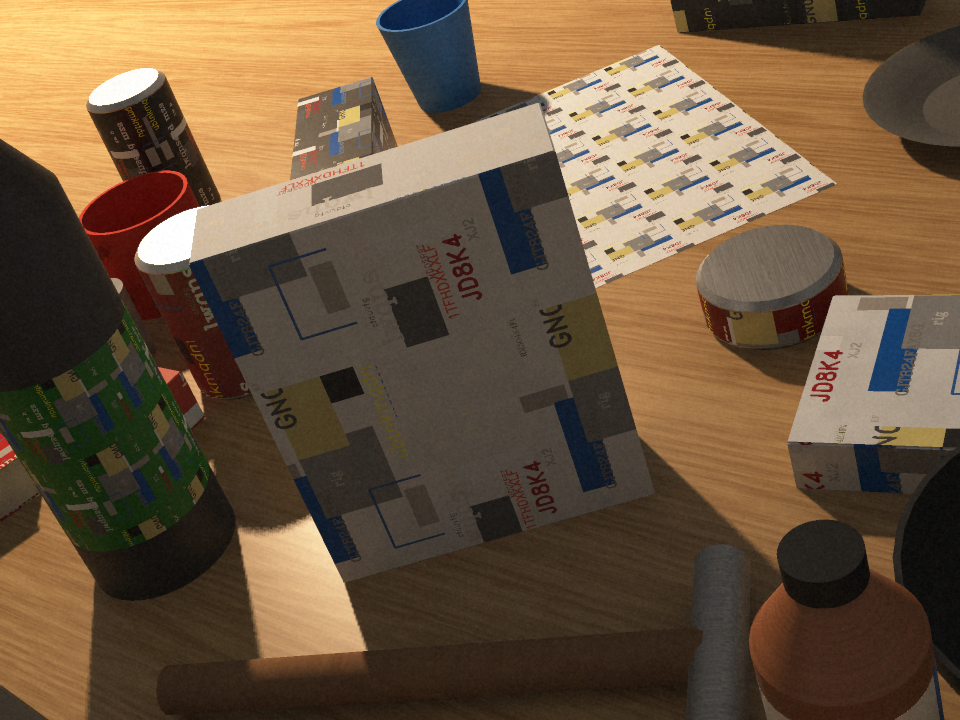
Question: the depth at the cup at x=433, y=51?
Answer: 115 centimetres.

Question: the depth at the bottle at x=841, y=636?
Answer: 49 centimetres.

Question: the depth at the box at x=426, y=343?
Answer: 68 centimetres.

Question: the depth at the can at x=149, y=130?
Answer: 110 centimetres.

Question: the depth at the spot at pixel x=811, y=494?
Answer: 71 centimetres.

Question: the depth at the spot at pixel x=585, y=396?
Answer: 70 centimetres.

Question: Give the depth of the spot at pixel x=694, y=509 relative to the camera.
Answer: 73 centimetres.

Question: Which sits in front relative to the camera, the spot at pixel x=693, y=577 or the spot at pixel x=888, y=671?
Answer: The spot at pixel x=888, y=671.

